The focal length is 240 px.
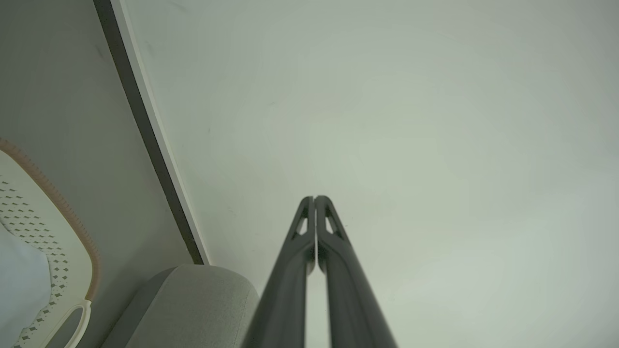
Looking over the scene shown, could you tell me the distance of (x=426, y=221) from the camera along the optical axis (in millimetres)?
776

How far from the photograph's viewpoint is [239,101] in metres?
0.596

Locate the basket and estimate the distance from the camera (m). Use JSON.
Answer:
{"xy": [53, 232], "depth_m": 0.339}

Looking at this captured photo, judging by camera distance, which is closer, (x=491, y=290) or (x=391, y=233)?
(x=391, y=233)

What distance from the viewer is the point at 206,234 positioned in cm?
85.2

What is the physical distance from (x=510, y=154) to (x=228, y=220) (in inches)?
34.64

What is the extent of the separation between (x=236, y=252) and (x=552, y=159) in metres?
1.052

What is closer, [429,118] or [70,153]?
[70,153]

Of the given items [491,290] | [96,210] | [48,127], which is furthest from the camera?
[491,290]

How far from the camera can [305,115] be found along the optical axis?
609 millimetres

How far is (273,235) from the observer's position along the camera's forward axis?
842mm

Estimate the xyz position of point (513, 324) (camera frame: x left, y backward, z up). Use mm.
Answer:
(-985, -1087, -680)

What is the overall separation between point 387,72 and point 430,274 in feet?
2.530

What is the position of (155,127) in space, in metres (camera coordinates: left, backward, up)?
(0.417, -0.633, 0.154)

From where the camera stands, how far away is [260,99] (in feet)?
1.939

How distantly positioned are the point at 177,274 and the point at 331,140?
1.895ft

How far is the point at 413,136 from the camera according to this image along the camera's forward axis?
2.060 feet

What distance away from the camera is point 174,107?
0.610 meters
